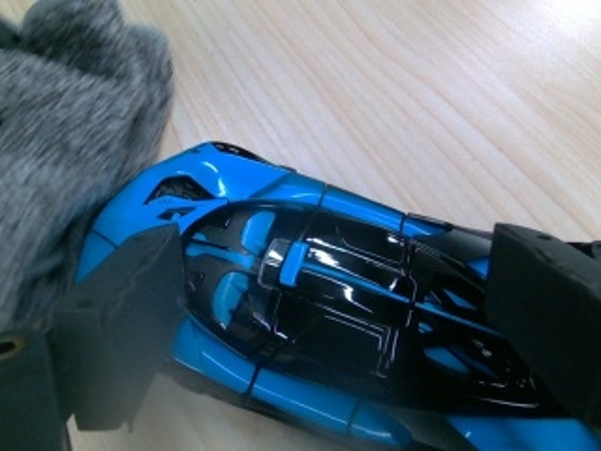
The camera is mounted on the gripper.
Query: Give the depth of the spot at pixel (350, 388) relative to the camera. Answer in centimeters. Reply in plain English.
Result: The depth of the spot at pixel (350, 388) is 9.3 cm.
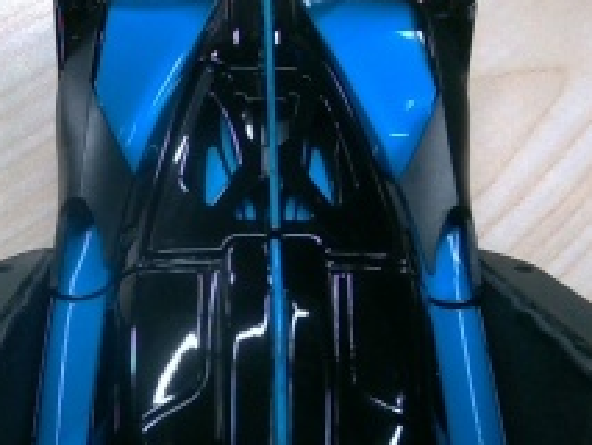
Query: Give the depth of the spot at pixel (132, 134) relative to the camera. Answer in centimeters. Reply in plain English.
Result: The depth of the spot at pixel (132, 134) is 8.2 cm.
